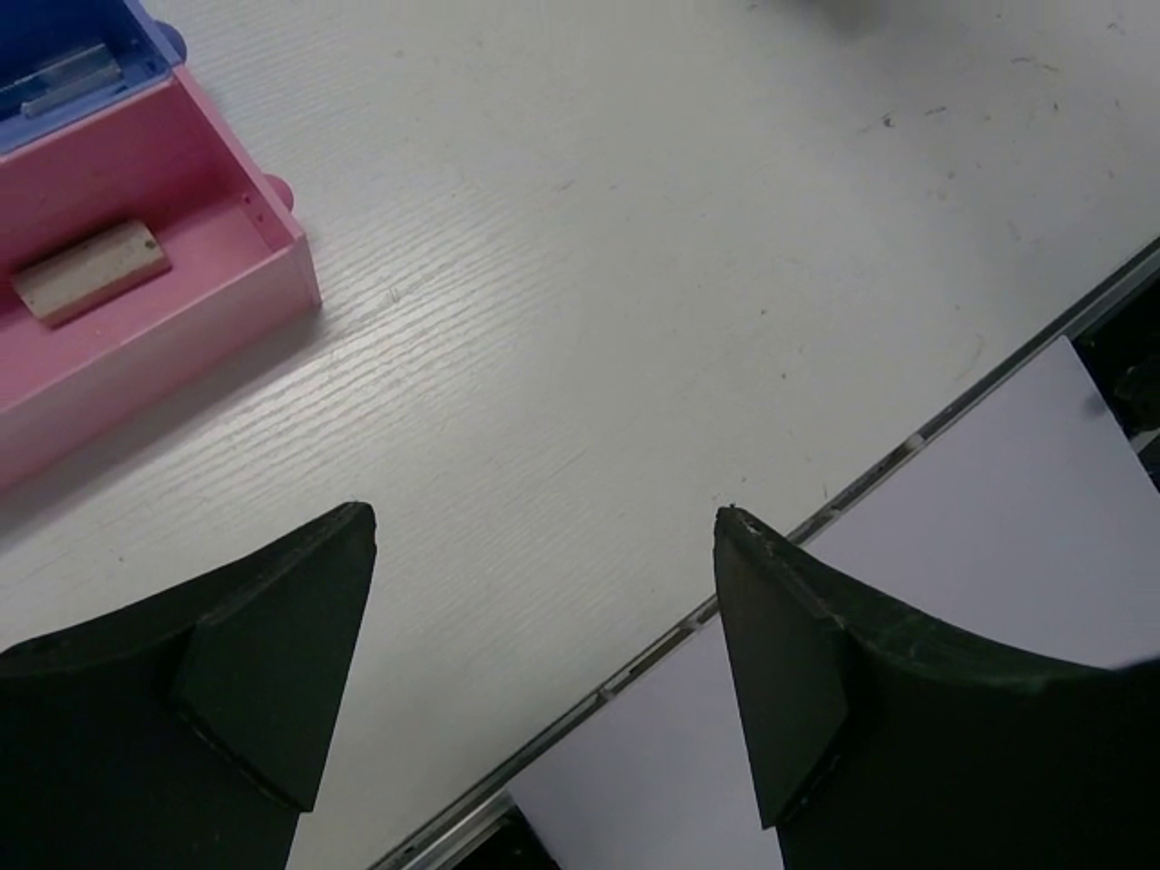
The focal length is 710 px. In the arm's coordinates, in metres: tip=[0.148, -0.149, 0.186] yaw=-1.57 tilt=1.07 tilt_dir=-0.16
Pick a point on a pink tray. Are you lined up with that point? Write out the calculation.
Pink tray: at (158, 158)
Spot straight below the gripper: (449, 539)
Gap right in the picture ≈ -0.121 m
Gap up in the picture ≈ 0.145 m
Picture right, in the arm's axes = (cos(yaw), sin(yaw)) = (cos(-1.57), sin(-1.57)) = (0.001, -1.000)
Picture up, in the arm's axes = (-sin(yaw), cos(yaw)) = (1.000, 0.001)
Move = gap right × picture right + gap up × picture up = -0.121 × (0.001, -1.000) + 0.145 × (1.000, 0.001) = (0.145, 0.121) m
Target = tip + move = (0.148, -0.149) + (0.145, 0.121) = (0.293, -0.028) m
Distance to move = √(0.145² + 0.121²) = 0.189 m
Lined up (within 0.02 m)? 0.189 ≥ 0.02, so no
